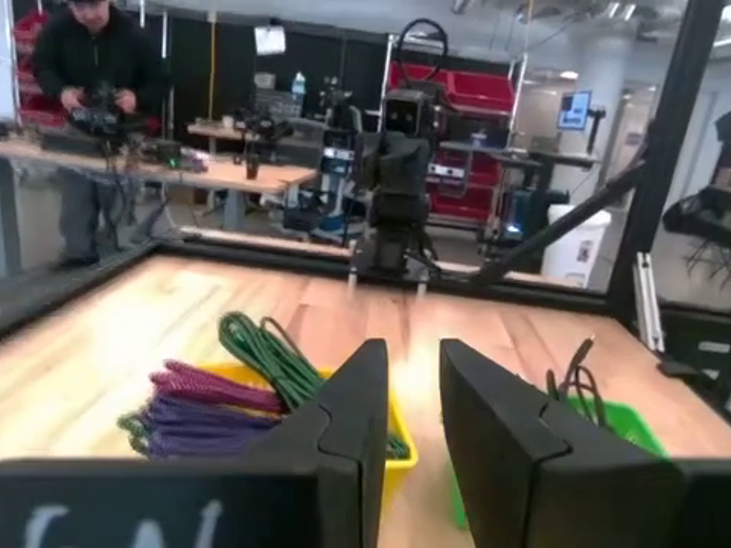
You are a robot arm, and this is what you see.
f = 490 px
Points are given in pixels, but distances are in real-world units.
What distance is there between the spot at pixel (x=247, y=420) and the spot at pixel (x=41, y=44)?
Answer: 2521 millimeters
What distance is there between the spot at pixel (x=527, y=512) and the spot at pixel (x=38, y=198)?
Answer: 4480 millimeters
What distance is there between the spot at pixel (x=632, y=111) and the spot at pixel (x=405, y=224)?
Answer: 3998 millimeters
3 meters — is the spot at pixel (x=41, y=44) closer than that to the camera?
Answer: yes
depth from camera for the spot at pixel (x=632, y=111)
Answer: 3936 millimeters
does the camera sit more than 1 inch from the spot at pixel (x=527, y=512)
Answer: yes
